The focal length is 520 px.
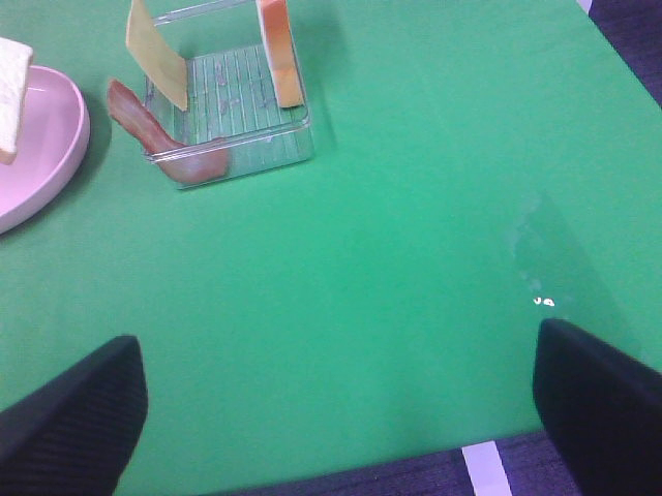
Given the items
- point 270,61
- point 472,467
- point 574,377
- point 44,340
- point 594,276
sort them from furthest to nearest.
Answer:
point 270,61 > point 44,340 > point 594,276 > point 472,467 > point 574,377

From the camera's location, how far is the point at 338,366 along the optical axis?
0.333 metres

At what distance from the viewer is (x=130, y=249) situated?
406 millimetres

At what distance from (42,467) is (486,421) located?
0.887 ft

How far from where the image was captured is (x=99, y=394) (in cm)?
9.9

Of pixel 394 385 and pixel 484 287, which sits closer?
pixel 394 385

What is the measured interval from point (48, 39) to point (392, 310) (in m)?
0.497

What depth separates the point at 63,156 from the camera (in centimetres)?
46.4

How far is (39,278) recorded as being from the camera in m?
0.401

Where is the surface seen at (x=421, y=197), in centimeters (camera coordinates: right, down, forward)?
(6.9, -2.5, 39.6)

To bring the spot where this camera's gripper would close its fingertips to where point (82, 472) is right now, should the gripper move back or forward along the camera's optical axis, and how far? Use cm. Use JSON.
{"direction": "back", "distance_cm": 2.8}

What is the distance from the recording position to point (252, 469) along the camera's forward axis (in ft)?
1.004

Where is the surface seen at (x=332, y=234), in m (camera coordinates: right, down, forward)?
(0.001, 0.003, 0.389)

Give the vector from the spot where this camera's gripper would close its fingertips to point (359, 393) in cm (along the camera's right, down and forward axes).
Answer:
(1.7, 7.0, 20.1)

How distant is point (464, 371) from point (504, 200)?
13.4cm

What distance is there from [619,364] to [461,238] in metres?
0.281

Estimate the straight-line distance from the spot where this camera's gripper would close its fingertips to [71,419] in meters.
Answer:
0.054

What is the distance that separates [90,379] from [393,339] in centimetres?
26.0

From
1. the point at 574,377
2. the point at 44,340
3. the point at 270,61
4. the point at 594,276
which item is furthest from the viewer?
the point at 270,61

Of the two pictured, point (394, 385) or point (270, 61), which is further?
point (270, 61)

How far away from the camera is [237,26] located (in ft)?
1.738

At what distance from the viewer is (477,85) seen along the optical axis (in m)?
0.454

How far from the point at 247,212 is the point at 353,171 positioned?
0.300ft

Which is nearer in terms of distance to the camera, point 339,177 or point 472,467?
point 472,467

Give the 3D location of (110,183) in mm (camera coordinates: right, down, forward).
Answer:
(-190, -40, 447)

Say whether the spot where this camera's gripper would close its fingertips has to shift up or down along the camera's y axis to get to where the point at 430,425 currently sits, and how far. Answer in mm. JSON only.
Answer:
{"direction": "down", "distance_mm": 84}

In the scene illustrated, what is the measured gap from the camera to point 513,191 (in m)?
0.388
